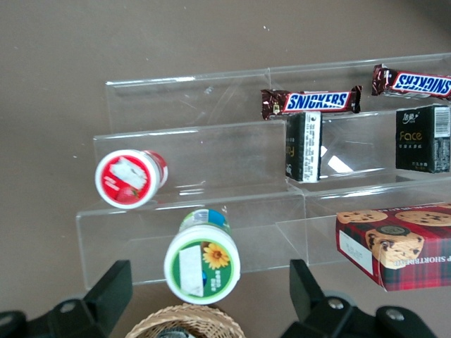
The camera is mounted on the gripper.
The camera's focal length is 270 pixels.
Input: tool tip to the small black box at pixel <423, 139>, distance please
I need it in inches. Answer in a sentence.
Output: The gap from the gripper tips to the small black box at pixel <423, 139> is around 11.0 in.
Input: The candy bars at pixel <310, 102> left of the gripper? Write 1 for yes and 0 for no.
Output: 0
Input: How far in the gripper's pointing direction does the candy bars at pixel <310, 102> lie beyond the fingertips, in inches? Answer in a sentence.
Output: Looking down the gripper's axis, the fingertips are behind the candy bars at pixel <310, 102> by 9.4 in.
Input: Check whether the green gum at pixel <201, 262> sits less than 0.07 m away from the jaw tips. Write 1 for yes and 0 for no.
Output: 1
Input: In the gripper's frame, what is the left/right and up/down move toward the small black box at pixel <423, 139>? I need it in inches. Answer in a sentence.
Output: In the tool frame, pointing the fingers straight at the small black box at pixel <423, 139> calls for a shift of 8.8 in right and 2.7 in up.
